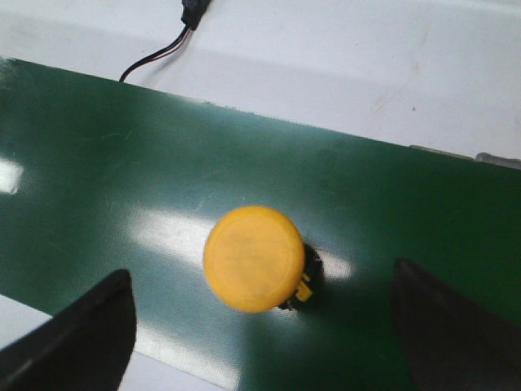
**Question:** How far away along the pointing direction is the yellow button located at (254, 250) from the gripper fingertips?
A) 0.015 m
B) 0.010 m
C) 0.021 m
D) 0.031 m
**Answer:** D)

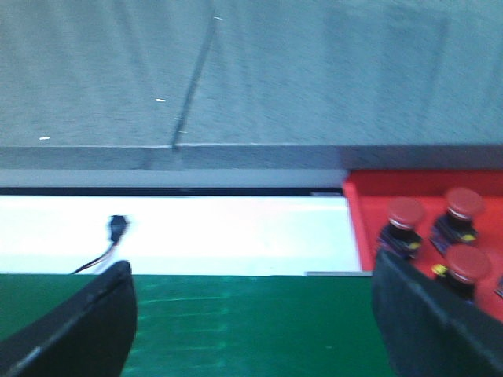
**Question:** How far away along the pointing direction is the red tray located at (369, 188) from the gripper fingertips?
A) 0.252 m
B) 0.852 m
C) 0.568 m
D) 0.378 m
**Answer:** D)

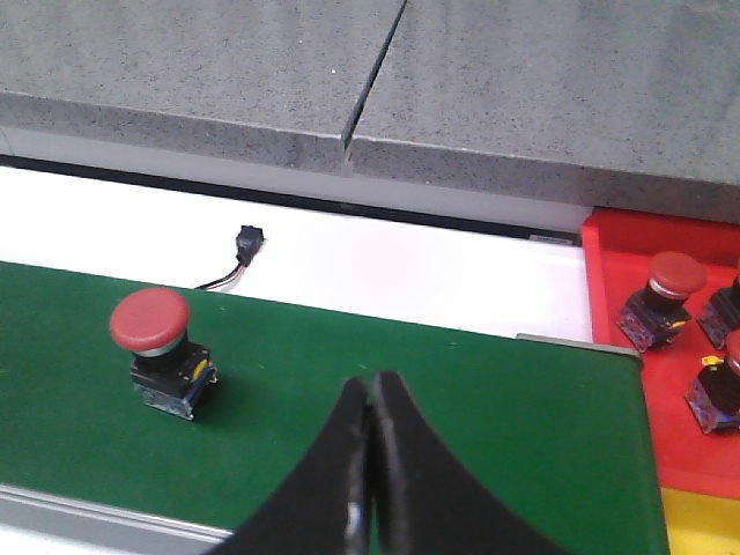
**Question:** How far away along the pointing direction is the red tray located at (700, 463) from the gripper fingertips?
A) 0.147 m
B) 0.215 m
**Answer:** B)

